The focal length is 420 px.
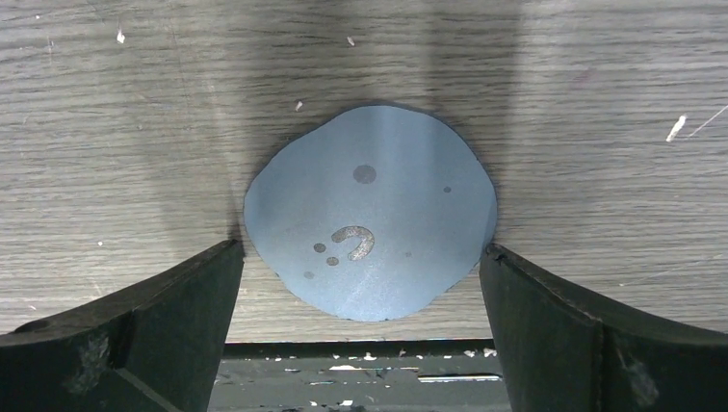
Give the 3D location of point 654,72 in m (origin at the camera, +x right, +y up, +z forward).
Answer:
(0.080, 0.037, 0.112)

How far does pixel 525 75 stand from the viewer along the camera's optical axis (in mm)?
113

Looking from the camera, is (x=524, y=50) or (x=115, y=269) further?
(x=115, y=269)

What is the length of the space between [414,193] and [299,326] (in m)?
0.082

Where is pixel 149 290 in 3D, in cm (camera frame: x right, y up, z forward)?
(-5.1, -2.0, 9.8)

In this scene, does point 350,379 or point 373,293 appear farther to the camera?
point 350,379

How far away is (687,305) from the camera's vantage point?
16.4 cm

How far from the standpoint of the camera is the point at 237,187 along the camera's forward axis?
13.6 centimetres

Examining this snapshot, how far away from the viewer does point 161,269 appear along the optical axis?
15.7cm

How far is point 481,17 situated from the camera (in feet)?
0.345

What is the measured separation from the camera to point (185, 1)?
0.342 ft

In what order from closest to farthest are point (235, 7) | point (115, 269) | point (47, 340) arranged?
point (47, 340), point (235, 7), point (115, 269)

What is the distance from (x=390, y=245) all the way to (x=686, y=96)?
9.8 centimetres

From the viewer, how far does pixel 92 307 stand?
8.9 centimetres

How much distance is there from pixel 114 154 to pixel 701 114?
177 mm

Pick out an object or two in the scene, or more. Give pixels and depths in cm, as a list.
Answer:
- light-blue coaster (372, 211): 13.7 cm

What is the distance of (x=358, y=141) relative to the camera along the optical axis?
12.4 cm

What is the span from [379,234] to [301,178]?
0.033 m
